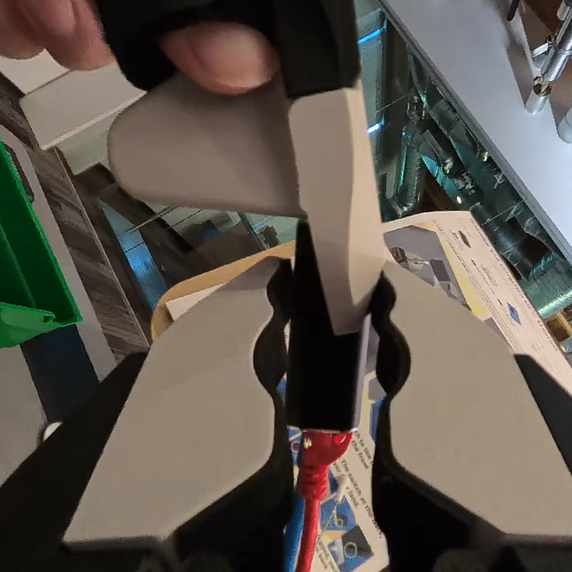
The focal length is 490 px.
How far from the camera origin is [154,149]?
0.376ft

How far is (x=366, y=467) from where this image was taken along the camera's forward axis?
423 mm

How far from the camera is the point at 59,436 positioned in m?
0.08

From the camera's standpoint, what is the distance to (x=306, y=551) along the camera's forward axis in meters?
0.14

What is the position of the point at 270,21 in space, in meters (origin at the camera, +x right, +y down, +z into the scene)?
(-0.002, -0.054, 0.103)

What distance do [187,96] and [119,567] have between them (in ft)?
0.30

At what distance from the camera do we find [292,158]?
109 millimetres

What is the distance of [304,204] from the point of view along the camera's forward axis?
10.7cm

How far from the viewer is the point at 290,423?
0.13 metres

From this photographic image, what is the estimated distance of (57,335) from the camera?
56.9cm

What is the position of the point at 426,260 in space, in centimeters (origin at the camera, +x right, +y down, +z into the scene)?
(15.8, -2.6, 52.9)

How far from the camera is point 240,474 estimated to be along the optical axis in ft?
0.23

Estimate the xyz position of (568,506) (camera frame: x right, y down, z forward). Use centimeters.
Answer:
(3.9, 3.0, 6.2)
